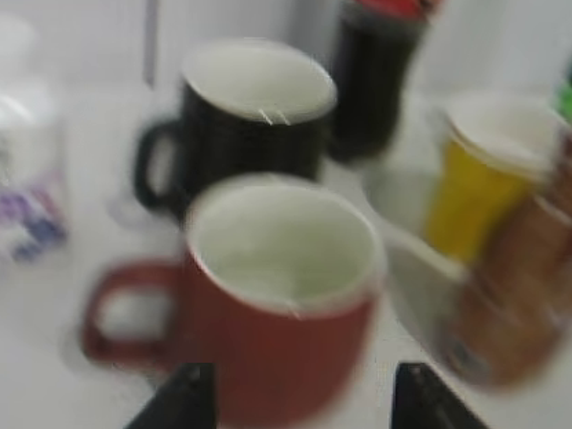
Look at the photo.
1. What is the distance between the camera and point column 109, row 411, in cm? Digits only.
27.9
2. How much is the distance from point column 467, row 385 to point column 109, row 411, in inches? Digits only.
6.4
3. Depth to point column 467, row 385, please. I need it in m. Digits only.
0.319
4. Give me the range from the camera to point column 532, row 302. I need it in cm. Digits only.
27.7
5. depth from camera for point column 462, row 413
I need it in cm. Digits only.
9.7
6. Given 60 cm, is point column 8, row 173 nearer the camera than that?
yes
